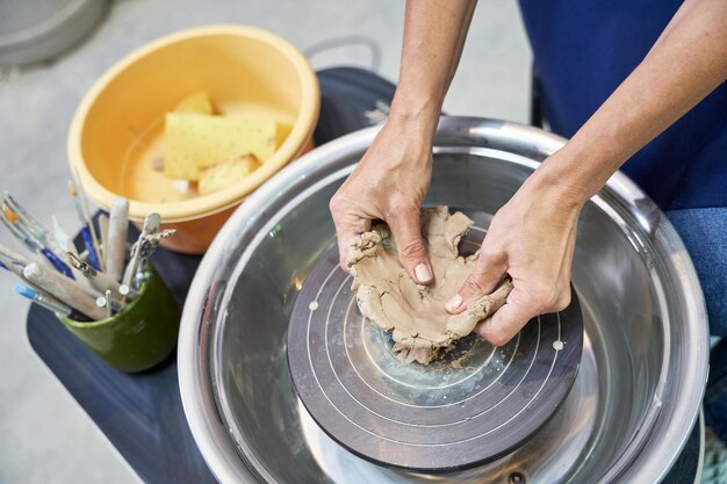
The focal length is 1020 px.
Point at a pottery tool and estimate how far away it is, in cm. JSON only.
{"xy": [422, 395], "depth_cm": 79.4}
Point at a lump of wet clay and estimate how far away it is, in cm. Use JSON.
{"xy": [412, 297], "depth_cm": 82.1}
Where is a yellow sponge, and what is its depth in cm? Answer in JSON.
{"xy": [213, 142], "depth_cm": 103.8}
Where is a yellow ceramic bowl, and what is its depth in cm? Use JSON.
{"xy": [157, 91], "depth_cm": 110.0}
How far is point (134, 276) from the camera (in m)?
0.885
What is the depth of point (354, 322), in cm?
83.8
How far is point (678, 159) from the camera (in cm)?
85.1
